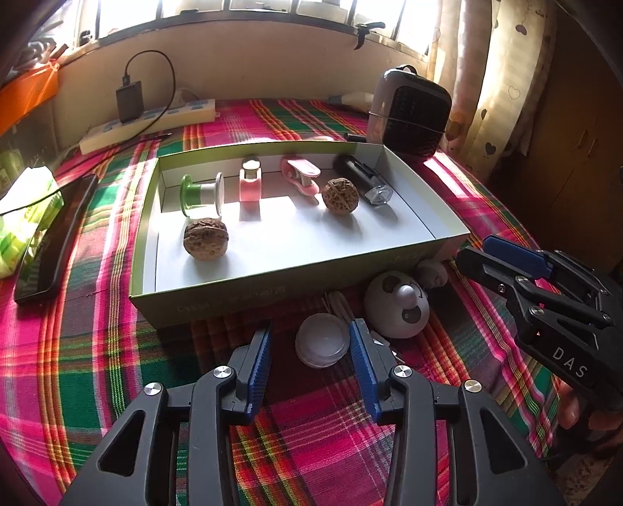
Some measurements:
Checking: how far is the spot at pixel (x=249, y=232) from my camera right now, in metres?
0.172 m
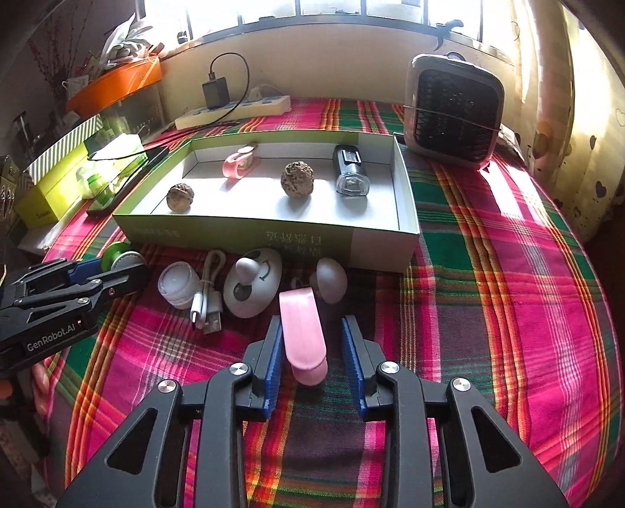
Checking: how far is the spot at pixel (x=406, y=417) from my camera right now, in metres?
0.054 m
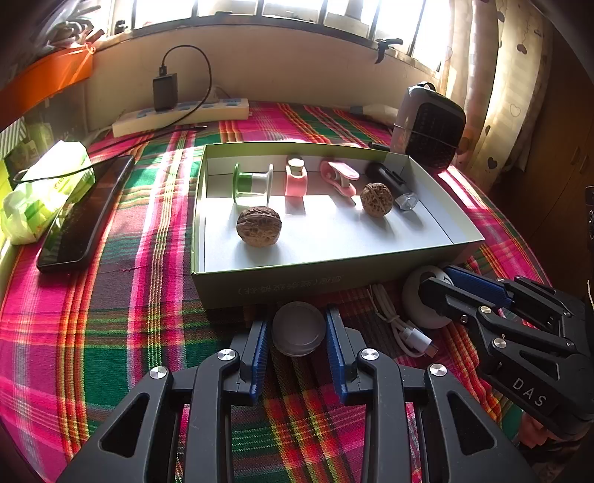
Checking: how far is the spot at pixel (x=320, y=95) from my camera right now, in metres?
0.455 m
